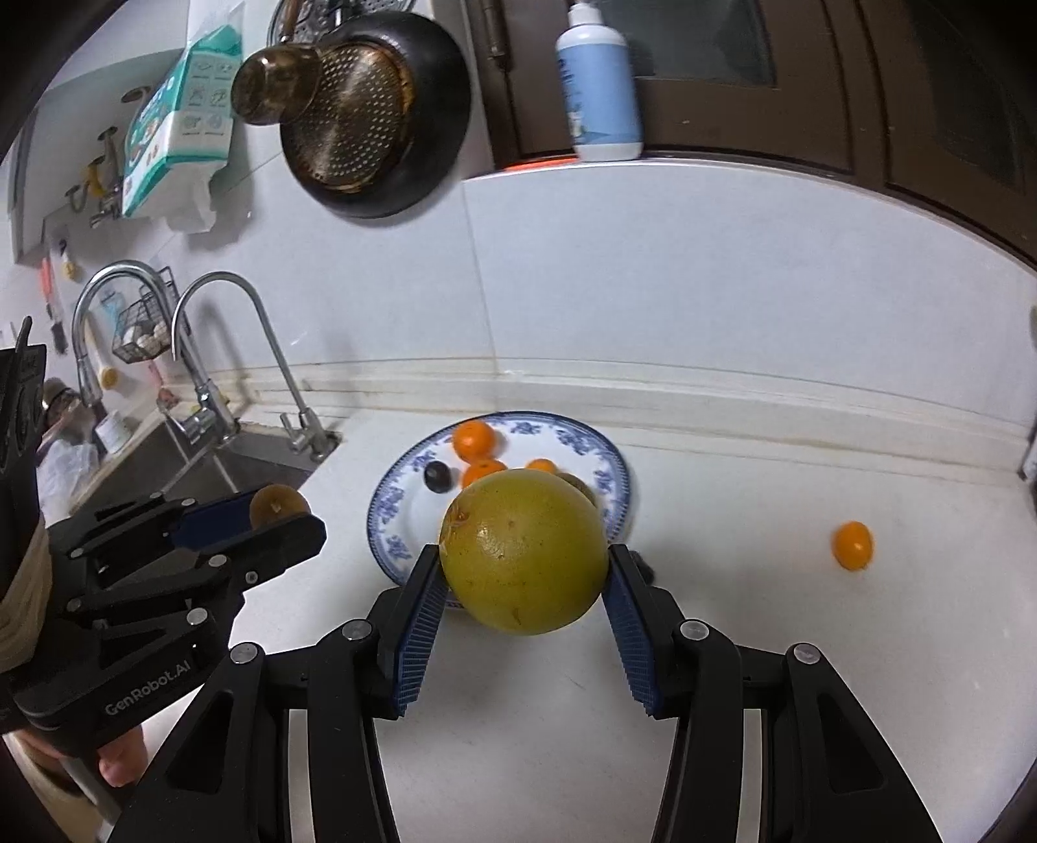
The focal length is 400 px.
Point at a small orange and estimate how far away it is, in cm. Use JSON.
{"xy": [473, 437], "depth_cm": 35.8}
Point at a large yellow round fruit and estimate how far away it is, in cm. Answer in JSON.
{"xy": [524, 548], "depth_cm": 9.8}
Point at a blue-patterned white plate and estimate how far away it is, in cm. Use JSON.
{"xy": [405, 513], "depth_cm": 32.6}
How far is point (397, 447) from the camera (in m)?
0.420
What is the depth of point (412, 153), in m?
0.258
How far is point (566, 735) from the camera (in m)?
0.177
